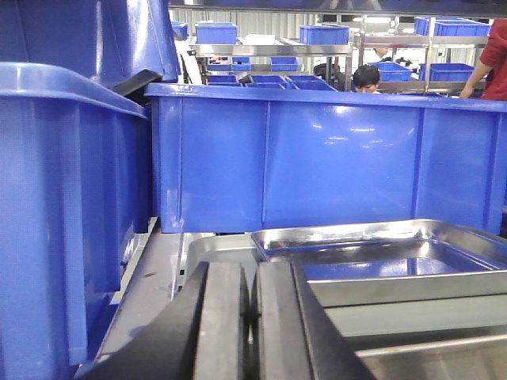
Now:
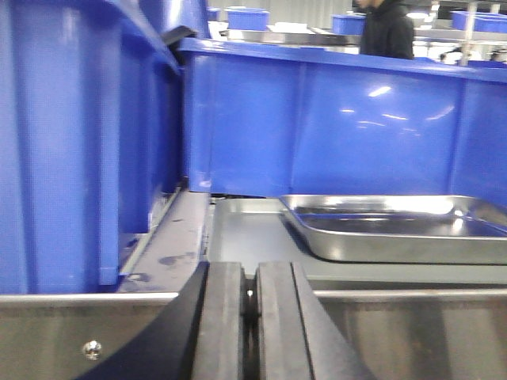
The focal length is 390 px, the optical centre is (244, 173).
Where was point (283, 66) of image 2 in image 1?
[249, 104]
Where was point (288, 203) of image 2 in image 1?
[261, 239]
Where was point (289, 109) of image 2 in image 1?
[257, 146]
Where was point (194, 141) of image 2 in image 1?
[165, 182]
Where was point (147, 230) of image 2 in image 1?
[118, 288]
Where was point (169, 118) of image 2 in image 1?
[139, 161]
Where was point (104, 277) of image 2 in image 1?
[74, 358]
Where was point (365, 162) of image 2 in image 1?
[334, 192]
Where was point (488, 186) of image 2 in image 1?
[452, 207]
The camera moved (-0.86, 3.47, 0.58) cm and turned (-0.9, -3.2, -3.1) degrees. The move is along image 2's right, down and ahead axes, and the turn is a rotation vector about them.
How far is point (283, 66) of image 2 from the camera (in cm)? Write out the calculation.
In image 1: (249, 104)
Lens distortion: small
Without the rotation = (249, 104) rotated by (0.9, 3.2, 3.1) degrees = (275, 98)
Disparity in y = 98 - 66 = 32 px
Pixels from centre = 98 - 173 = -75 px
Depth = (focal length * move down - pixels from centre * move ahead) / disparity = (390 * 3.47 - (-75) * 0.58) / 32 = (1353.3 - (-43.5)) / 32 = 1396.8 / 32 = 43.6 cm
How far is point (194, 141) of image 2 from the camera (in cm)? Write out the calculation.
In image 1: (165, 182)
Lens distortion: small
Without the rotation = (165, 182) rotated by (0.9, 3.2, 3.1) degrees = (187, 172)
Disparity in y = 172 - 141 = 31 px
Pixels from centre = 172 - 173 = -1 px
Depth = (focal length * move down - pixels from centre * move ahead) / disparity = (390 * 3.47 - (-1) * 0.58) / 31 = (1353.3 - (-0.58)) / 31 = 1353.88 / 31 = 43.7 cm
